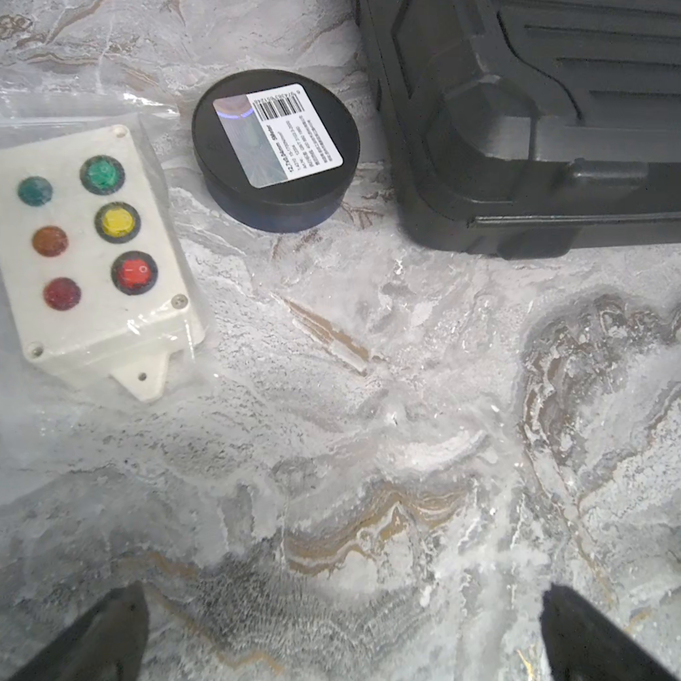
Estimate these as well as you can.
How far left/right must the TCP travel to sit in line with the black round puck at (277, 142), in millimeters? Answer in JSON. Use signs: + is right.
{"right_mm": -33}
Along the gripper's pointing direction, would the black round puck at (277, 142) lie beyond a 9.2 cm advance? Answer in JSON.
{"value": true}
